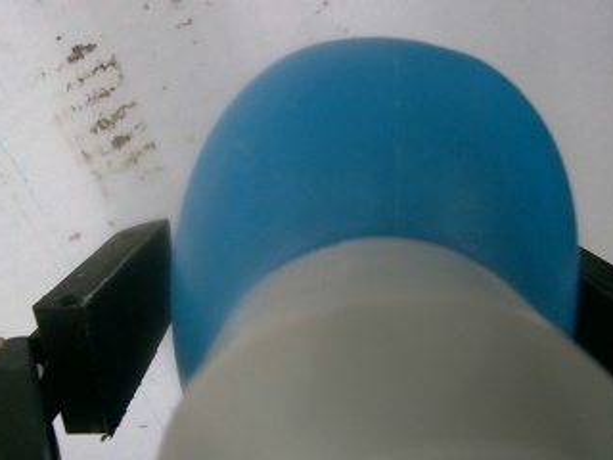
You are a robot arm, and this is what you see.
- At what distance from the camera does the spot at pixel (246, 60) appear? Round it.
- Estimated at 19 centimetres.
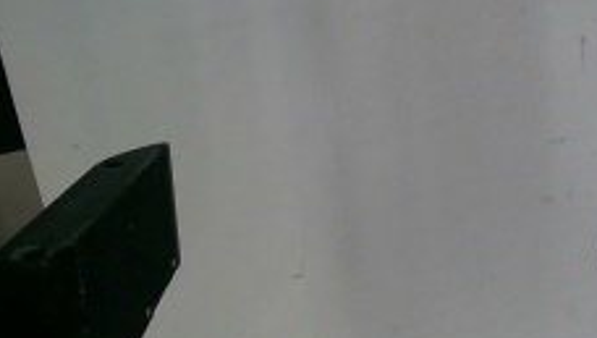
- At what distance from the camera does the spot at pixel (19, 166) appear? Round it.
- Estimated at 85 centimetres.
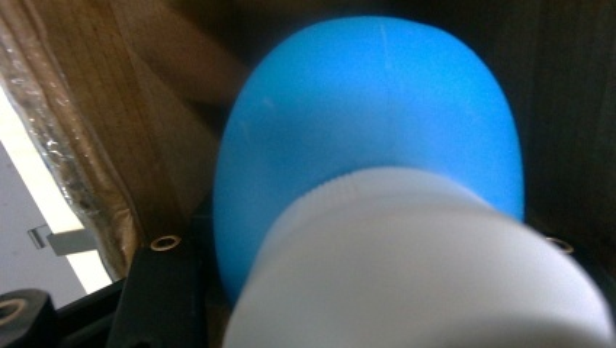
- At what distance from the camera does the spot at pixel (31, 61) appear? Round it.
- Estimated at 5 centimetres.
